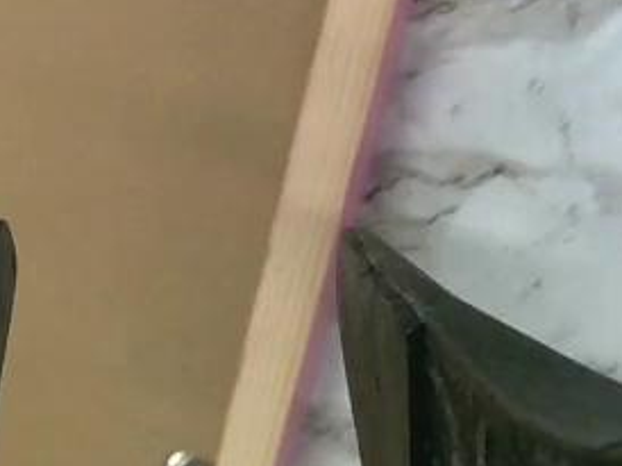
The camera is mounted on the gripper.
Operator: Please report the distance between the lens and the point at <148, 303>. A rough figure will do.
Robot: 25 centimetres
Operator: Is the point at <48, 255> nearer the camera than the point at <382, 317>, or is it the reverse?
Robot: the point at <382, 317>
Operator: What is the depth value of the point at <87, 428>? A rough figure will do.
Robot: 26 centimetres
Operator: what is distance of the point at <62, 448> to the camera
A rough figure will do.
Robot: 27 centimetres
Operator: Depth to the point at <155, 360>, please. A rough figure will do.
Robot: 25 centimetres
